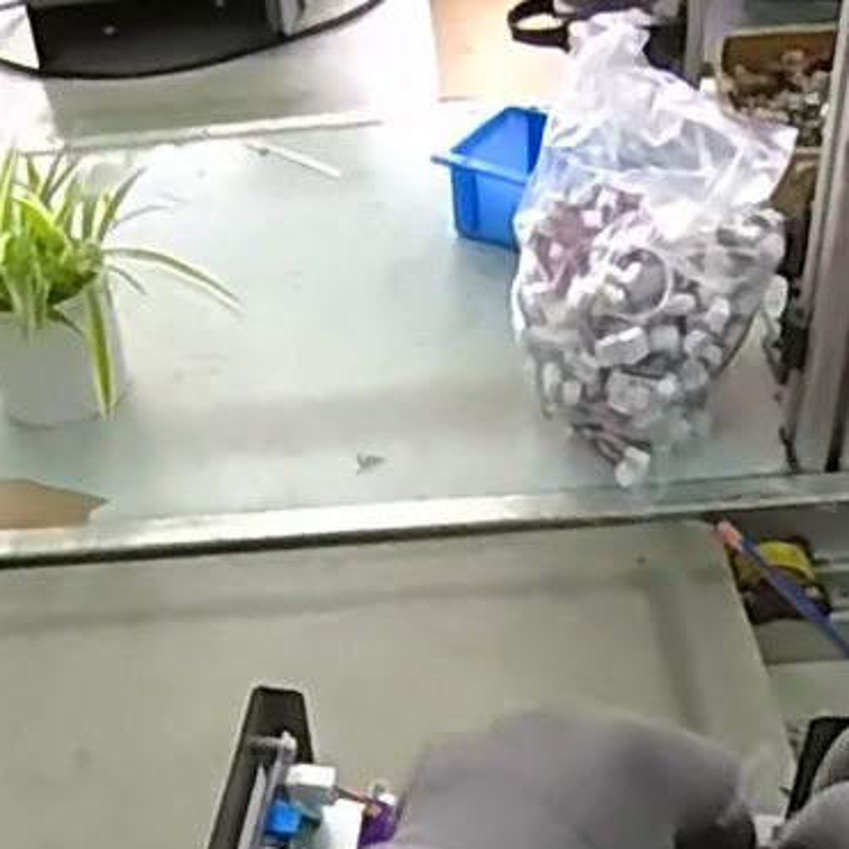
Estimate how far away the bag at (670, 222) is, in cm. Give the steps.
Edge pixels: (611, 13), (630, 486)
Real span ≈ 28.3 cm
Apparent span = √((630 - 611)² + (486 - 13)²) = 473 px
Focal length ≈ 1300 px
Distance = focal length × real span / apparent span = 1300 × 28.3 / 473 = 77.8 cm
